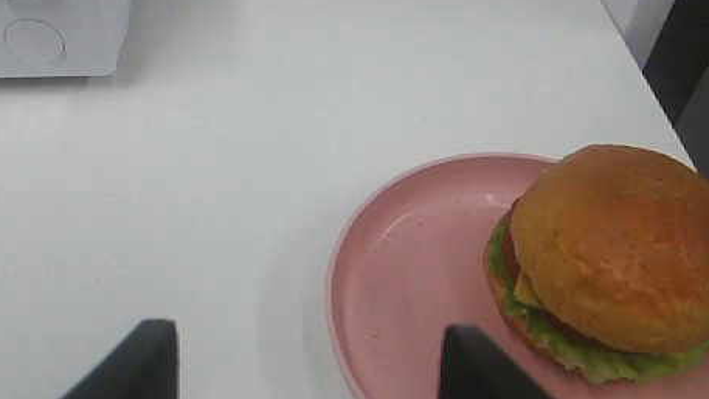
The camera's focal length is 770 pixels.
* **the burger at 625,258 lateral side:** right
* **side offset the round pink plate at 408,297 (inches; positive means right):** 2.1
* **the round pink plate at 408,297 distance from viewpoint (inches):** 16.0
